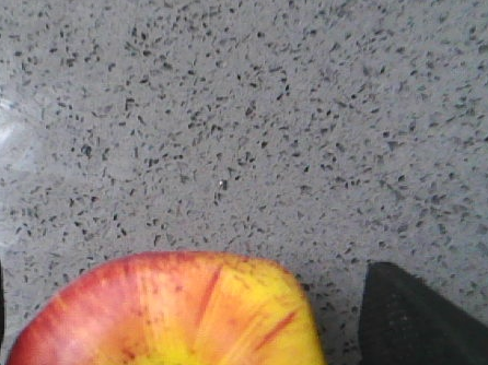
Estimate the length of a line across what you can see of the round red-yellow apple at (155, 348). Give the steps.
Actual size ≈ 5.5 cm
Edge pixels: (13, 348), (320, 348)
Size in pixels = 320 − 13 = 307 px
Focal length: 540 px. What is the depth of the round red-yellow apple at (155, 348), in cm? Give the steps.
Depth = focal length × actual size ÷ size in pixels = 540 × 5.5 ÷ 307 = 9.7 cm
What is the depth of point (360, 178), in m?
0.17
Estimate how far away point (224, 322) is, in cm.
9.4
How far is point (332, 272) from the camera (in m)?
0.16
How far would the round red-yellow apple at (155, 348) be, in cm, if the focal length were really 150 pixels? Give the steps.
Depth = focal length × actual size ÷ size in pixels = 150 × 5.5 ÷ 307 = 2.7 cm
